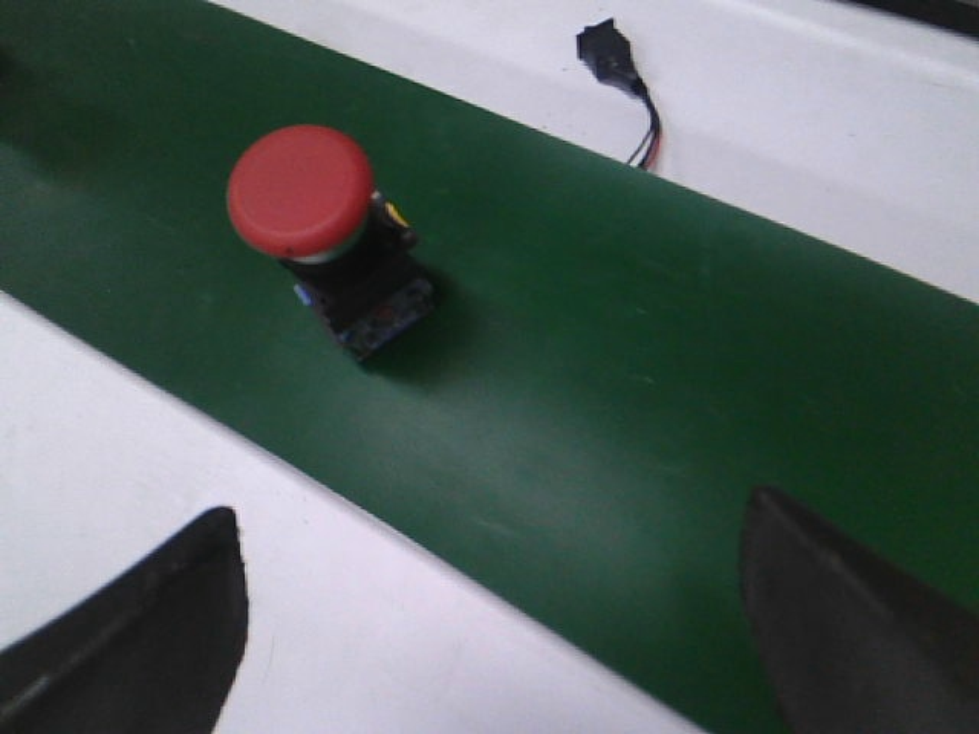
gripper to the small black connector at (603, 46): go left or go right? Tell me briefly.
With the gripper as reference, the small black connector at (603, 46) sits to the right.
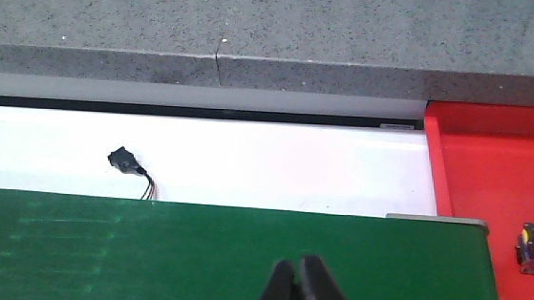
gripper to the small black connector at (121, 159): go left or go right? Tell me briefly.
With the gripper as reference, the small black connector at (121, 159) sits to the left.
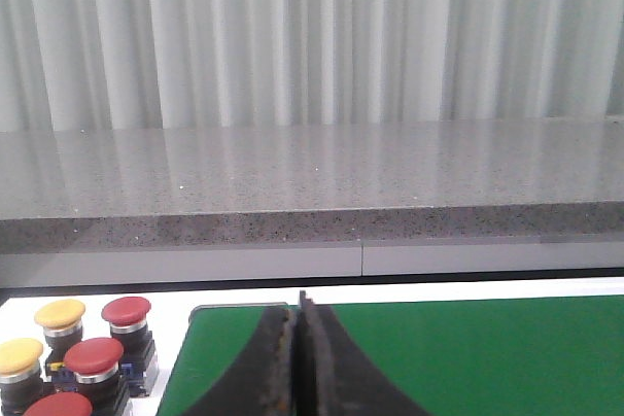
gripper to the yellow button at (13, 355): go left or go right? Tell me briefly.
With the gripper as reference, the yellow button at (13, 355) sits to the left.
